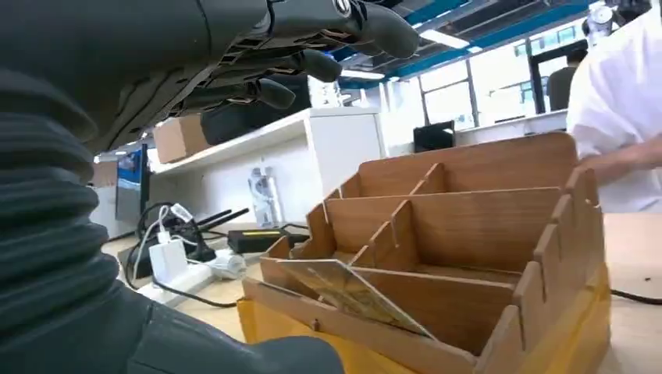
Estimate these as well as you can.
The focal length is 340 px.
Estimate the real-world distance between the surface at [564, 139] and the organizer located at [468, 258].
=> About 9.1 centimeters.
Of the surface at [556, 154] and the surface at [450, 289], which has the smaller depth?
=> The surface at [450, 289].
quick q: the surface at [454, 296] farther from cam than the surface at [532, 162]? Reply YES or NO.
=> NO.
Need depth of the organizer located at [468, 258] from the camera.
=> About 21.3 centimeters.
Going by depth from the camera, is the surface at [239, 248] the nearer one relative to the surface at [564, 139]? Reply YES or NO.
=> NO.
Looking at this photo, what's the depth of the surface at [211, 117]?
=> About 78.5 centimeters.
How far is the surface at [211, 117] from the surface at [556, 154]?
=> About 73.7 centimeters.
